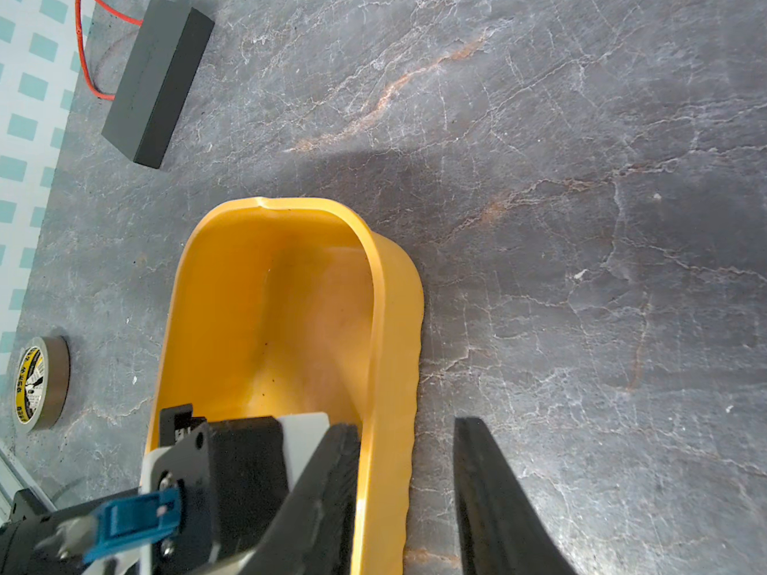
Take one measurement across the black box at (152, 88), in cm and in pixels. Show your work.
True size ~ 16.0 cm
Edges: (127, 156), (185, 4)
Size in the image = sqrt((185 - 127)**2 + (156 - 4)**2) = 163 px
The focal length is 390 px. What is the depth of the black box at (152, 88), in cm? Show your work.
Distance from the camera = focal length * true size / size in the image = 390 * 16.0 / 163 = 38.3 cm
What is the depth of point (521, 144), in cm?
22.2
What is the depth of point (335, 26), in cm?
31.7
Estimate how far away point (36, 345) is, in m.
0.461
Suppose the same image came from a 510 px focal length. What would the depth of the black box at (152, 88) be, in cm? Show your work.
Distance from the camera = focal length * true size / size in the image = 510 * 16.0 / 163 = 50.1 cm
